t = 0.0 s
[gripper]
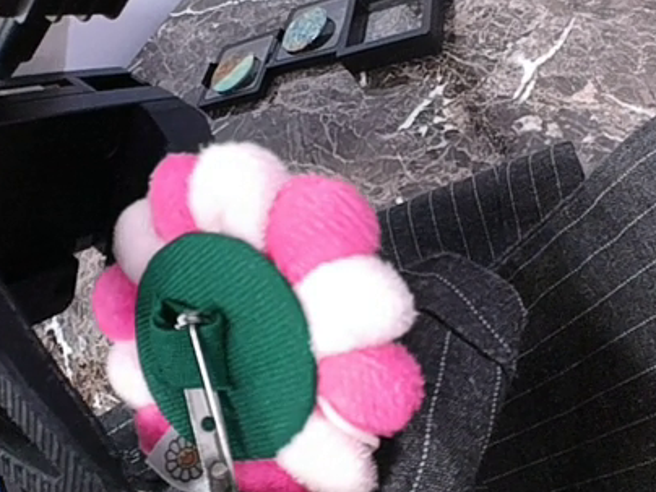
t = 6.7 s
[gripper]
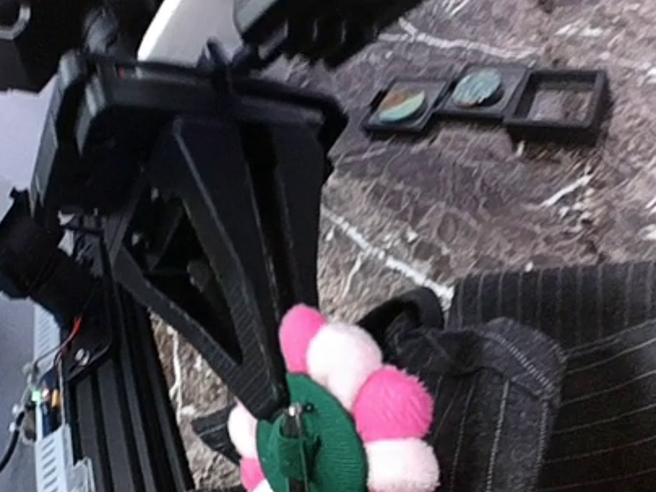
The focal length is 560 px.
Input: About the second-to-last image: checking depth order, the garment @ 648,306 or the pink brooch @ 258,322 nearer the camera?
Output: the pink brooch
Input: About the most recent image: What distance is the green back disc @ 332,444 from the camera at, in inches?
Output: 4.9 inches
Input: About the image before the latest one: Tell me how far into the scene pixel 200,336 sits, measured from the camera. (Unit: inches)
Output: 3.8 inches
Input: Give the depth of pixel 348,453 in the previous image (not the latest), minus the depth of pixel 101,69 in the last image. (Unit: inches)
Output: -1.9 inches
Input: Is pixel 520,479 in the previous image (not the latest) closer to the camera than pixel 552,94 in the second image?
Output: yes
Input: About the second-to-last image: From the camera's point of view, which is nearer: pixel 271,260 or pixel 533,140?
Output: pixel 271,260
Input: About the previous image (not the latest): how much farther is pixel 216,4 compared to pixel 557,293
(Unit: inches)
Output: 15.4 inches
